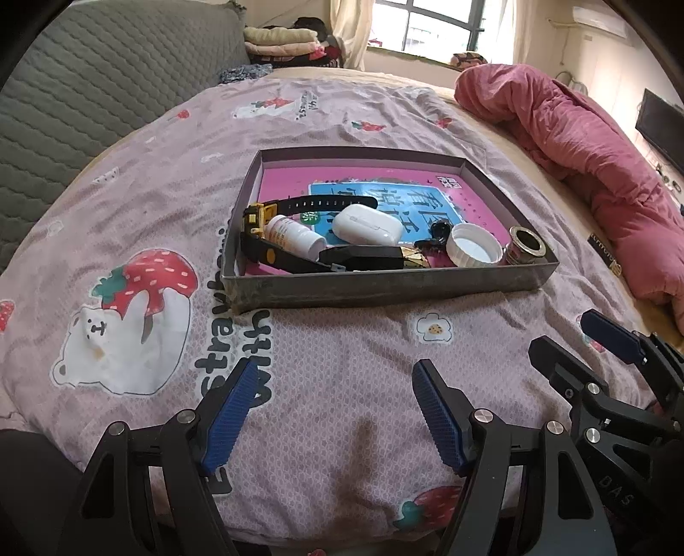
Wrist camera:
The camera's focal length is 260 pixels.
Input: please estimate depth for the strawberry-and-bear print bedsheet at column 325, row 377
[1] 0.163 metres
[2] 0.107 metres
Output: [1] 0.163 metres
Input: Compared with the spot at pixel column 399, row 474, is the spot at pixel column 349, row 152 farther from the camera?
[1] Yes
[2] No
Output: [1] Yes
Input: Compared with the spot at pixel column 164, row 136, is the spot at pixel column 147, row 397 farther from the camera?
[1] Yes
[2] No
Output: [2] No
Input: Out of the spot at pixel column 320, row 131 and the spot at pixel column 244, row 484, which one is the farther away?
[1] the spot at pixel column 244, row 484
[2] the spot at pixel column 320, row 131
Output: [2] the spot at pixel column 320, row 131
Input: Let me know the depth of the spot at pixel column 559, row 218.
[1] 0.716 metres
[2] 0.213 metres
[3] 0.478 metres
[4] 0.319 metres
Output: [4] 0.319 metres
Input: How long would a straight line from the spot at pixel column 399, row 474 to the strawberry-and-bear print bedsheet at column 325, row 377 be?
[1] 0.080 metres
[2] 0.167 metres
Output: [1] 0.080 metres
